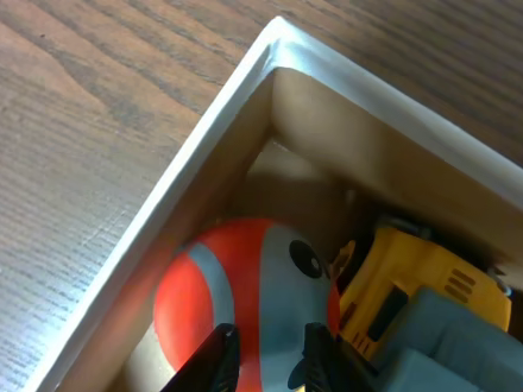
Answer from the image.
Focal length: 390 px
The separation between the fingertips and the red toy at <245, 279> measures 0.022 meters.
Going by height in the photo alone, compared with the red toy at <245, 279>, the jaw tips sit lower.
